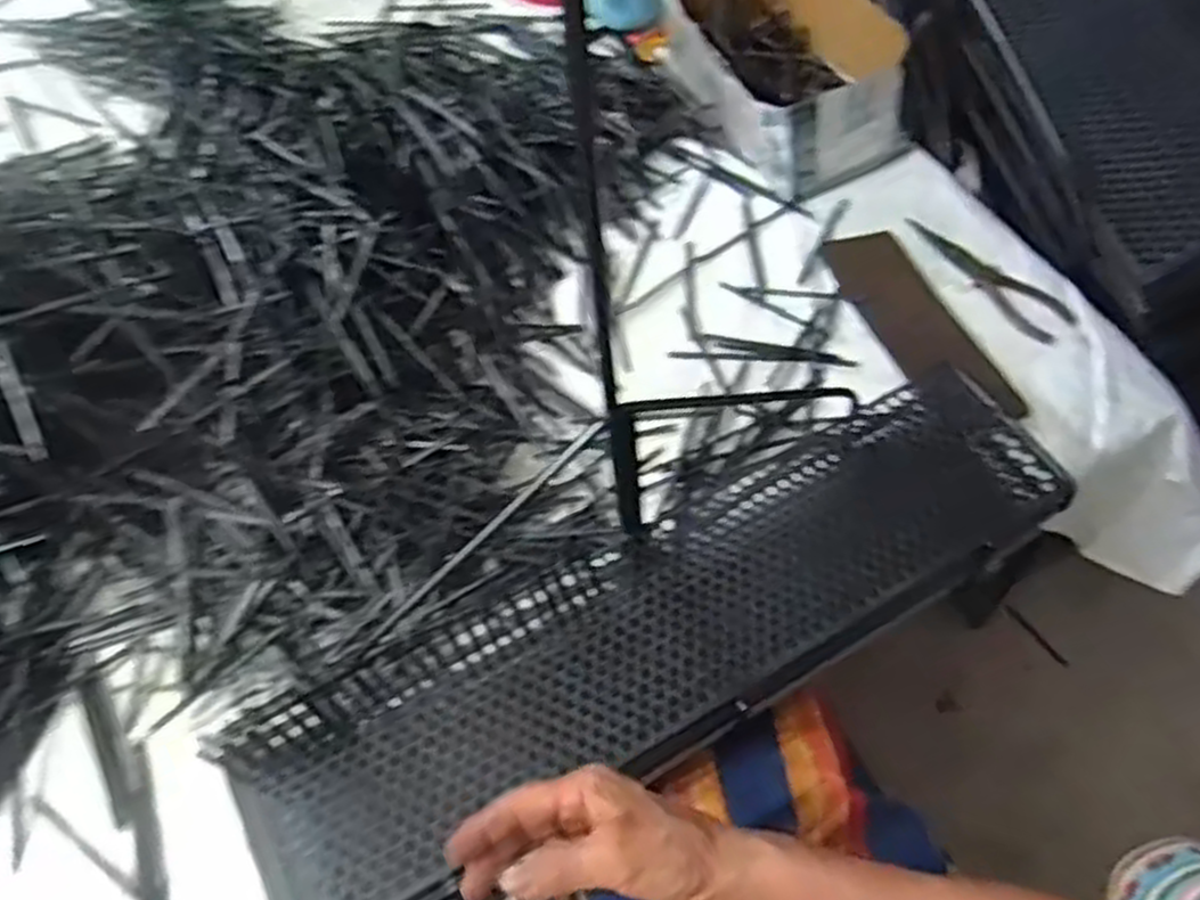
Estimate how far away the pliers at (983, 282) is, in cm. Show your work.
Opposite edges: (904, 220), (1078, 324)
Actual size across the view ≈ 20.2 cm
Apparent size = √((1078 − 904)² + (324 − 220)²) = 203 px
Focal length ≈ 910 px
Depth = focal length × actual size / apparent size = 910 × 20.2 / 203 = 90.6 cm
